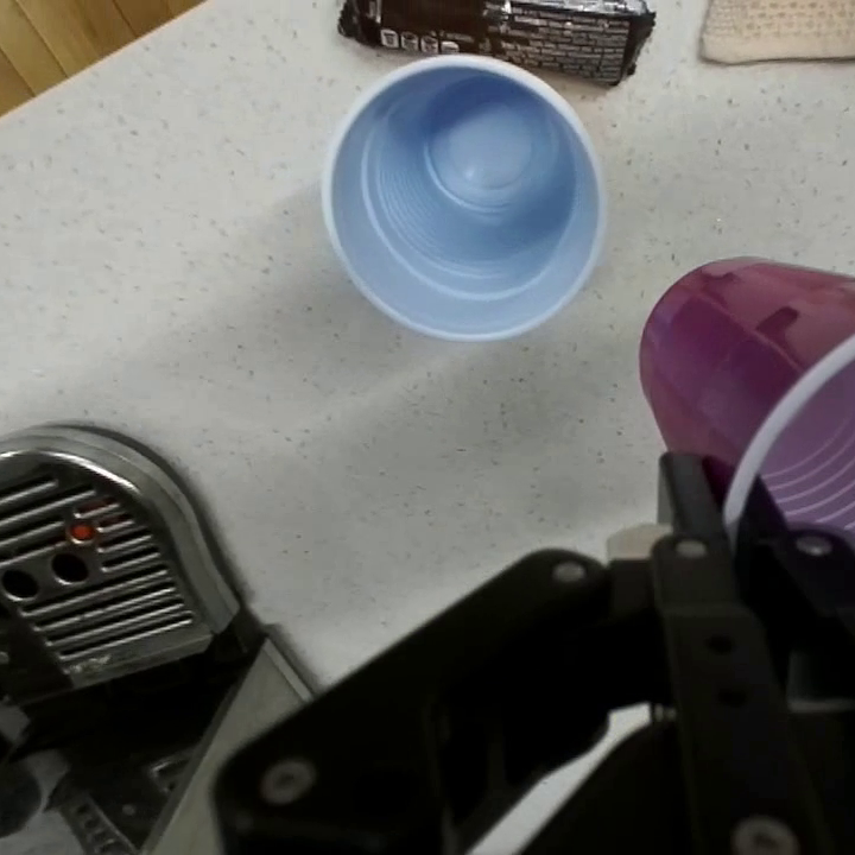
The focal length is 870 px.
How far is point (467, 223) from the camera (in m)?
0.37
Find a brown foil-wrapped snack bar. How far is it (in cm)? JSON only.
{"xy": [574, 37], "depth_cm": 35.3}
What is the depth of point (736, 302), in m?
0.21
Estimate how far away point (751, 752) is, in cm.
7.9
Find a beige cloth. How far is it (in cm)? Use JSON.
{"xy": [802, 33], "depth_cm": 36.5}
